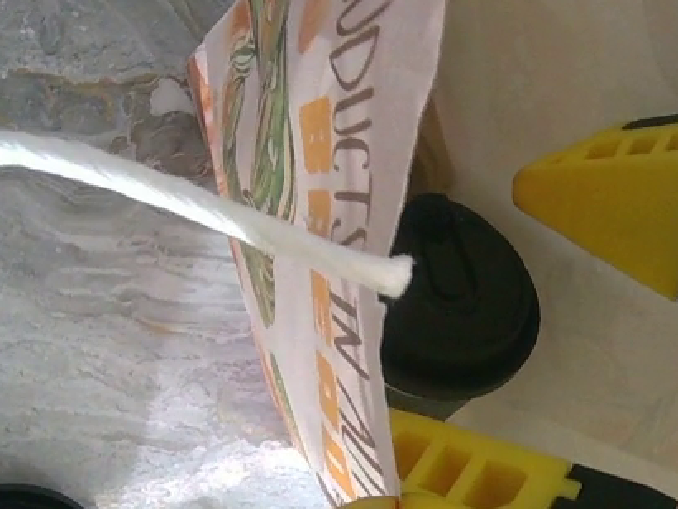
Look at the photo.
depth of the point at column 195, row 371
13.3 in
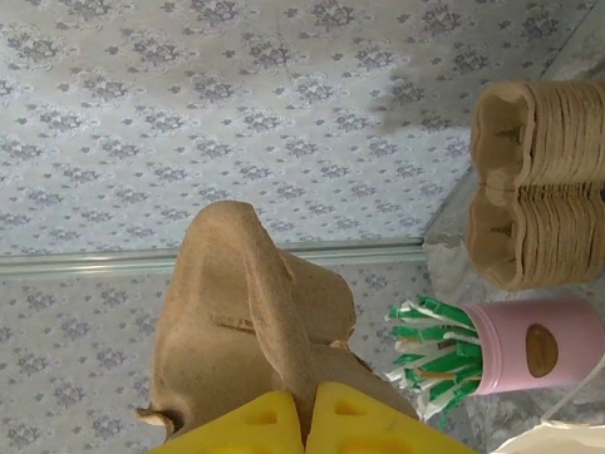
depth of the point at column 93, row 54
21.5 in
